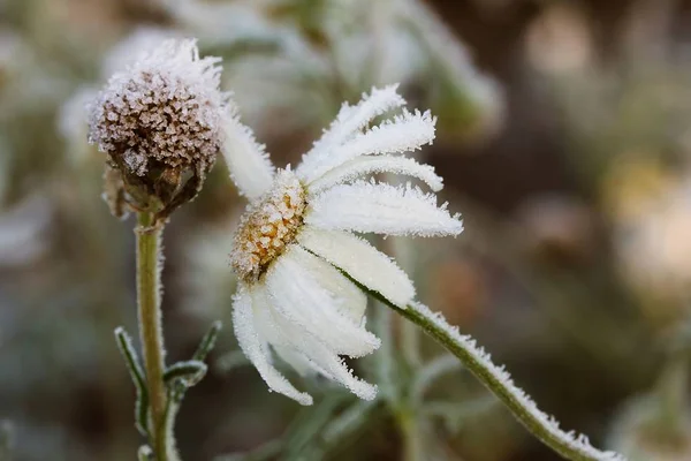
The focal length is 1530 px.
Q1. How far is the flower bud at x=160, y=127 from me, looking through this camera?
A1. The depth is 181 mm.

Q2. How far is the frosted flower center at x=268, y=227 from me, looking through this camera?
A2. The depth is 186 mm.

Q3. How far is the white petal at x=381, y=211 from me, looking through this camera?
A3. The depth is 179 mm.

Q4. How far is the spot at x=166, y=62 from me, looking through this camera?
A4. The depth is 185 mm.

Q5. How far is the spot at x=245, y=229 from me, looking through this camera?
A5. The depth is 188 mm.

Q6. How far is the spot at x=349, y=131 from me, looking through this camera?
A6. The depth is 186 mm.

